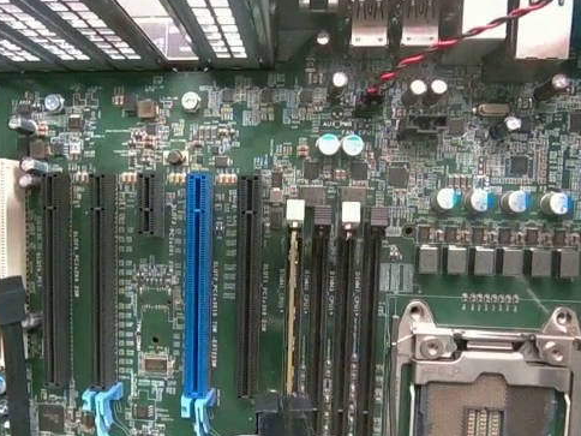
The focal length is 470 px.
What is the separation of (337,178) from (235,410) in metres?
0.105

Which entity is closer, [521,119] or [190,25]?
[190,25]

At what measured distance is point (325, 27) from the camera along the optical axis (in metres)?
0.183

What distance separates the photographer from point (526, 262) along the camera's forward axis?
0.188 meters

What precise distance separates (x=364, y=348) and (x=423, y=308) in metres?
0.028

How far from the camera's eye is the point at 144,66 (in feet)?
0.624

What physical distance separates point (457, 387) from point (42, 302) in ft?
0.580

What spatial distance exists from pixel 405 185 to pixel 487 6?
6.6 cm

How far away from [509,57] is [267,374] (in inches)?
5.77

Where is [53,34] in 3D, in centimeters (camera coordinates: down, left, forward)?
(-6.1, 7.9, 15.3)

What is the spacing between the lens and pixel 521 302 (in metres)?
0.191

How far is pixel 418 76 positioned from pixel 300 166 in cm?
5.7

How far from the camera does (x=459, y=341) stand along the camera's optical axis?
19.0cm

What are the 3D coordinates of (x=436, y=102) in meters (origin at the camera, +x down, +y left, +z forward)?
(-0.044, -0.055, 0.186)

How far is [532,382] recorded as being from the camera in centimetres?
18.5

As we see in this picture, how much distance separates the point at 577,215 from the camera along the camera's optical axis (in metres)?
0.190

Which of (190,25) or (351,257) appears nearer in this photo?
(190,25)

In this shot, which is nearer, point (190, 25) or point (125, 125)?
point (190, 25)

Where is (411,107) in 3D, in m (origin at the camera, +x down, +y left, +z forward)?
(-0.043, -0.046, 0.189)

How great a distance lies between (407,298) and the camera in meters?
0.192

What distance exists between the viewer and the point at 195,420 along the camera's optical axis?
19.4 cm
